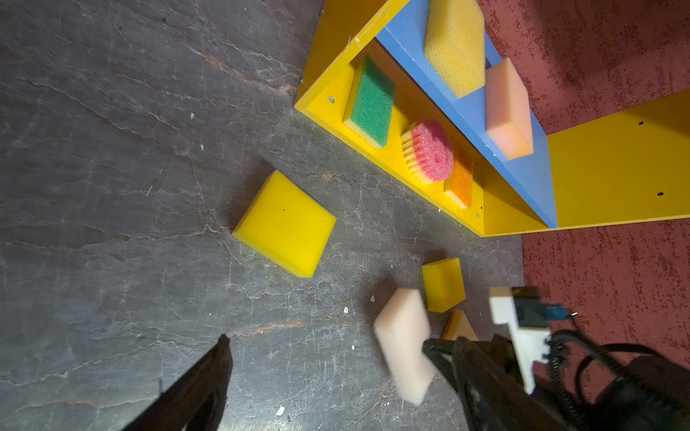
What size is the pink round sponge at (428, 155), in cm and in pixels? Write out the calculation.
Actual span ≈ 9.9 cm
Opposite edges: (417, 121), (437, 181)
Span in pixels = √((437 - 417)² + (181 - 121)²) = 63 px
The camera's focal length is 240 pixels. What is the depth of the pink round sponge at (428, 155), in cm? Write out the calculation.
Distance = focal length · actual span / span in pixels = 240 · 9.9 / 63 = 37.7 cm
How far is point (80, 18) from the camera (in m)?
0.19
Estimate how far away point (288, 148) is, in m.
0.29
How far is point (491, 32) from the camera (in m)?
0.47
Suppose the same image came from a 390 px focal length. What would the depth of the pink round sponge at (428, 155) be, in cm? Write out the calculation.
Distance = focal length · actual span / span in pixels = 390 · 9.9 / 63 = 61.3 cm
